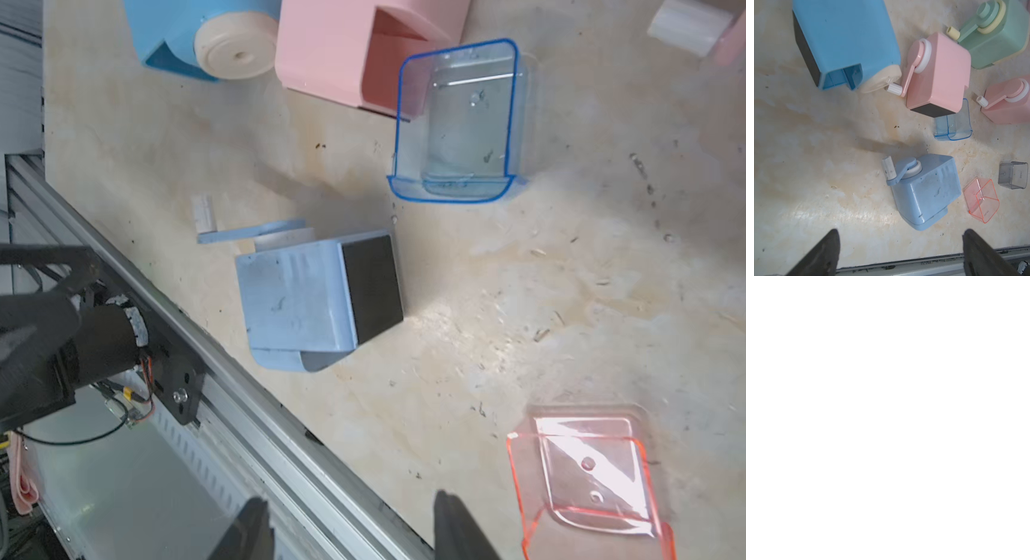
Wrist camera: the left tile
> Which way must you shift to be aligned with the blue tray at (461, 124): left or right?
right
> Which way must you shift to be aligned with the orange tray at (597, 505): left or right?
right
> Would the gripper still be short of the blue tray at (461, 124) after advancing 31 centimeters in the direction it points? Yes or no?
no
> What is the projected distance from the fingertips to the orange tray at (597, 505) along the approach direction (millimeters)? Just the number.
61
